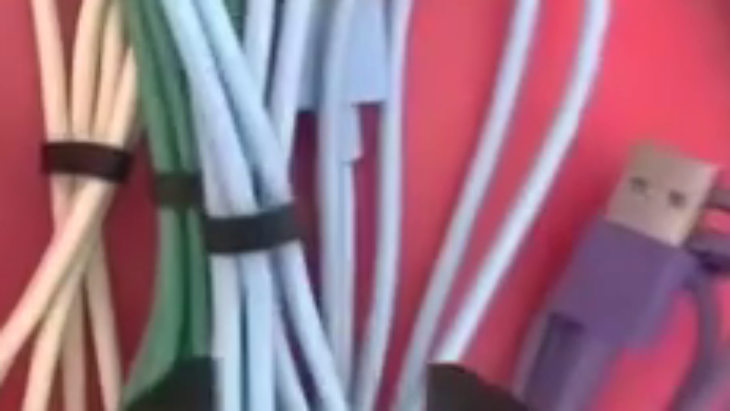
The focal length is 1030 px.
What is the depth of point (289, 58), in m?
0.126
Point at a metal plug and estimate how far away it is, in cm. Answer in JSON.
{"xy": [665, 200], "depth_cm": 14.5}
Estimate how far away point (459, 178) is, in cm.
15.3
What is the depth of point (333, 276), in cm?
14.0
